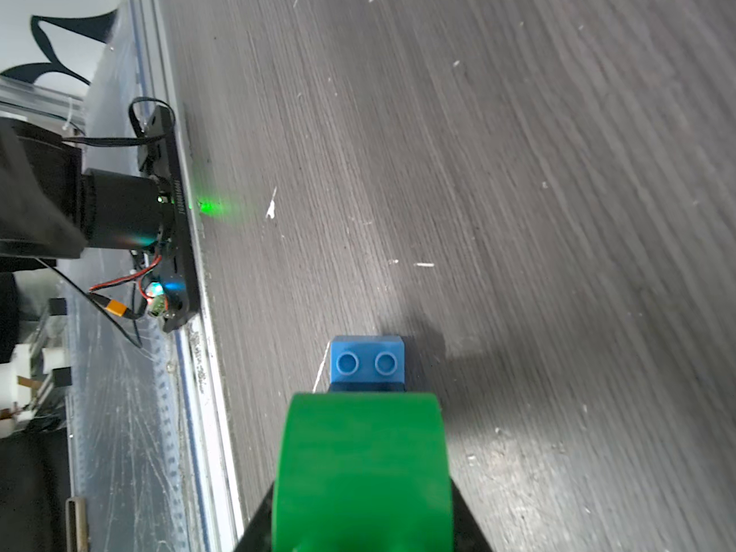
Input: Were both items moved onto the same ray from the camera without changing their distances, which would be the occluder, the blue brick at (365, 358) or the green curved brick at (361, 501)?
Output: The green curved brick.
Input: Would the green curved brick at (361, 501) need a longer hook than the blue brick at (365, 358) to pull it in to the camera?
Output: No.
